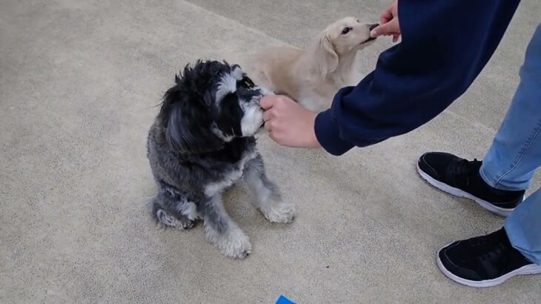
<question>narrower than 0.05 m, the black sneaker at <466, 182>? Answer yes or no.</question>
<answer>No</answer>
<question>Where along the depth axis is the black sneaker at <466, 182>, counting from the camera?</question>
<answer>1.52 m</answer>
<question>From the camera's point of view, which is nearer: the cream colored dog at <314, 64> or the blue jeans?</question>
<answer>The blue jeans</answer>
